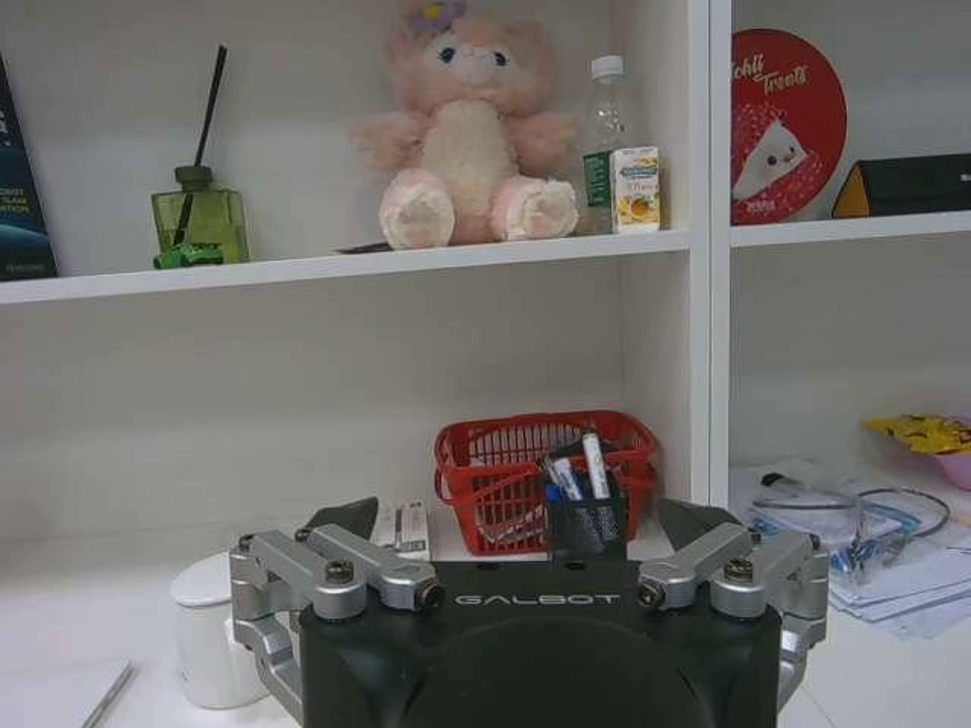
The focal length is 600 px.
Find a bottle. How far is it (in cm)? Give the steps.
Position in the image: (201, 220)
Opposite edges: (155, 219), (244, 212)
Size in the image = √((244 - 155)² + (219 - 212)²) = 89 px
Actual size ≈ 9.9 cm
Distance = focal length × actual size / size in the image = 600 × 9.9 / 89 = 66.7 cm
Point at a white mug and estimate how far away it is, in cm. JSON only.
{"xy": [220, 678], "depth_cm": 45.9}
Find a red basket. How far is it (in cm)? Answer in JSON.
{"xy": [490, 448], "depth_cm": 80.3}
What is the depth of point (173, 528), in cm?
80.3
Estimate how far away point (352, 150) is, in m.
0.725
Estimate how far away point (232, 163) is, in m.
0.722
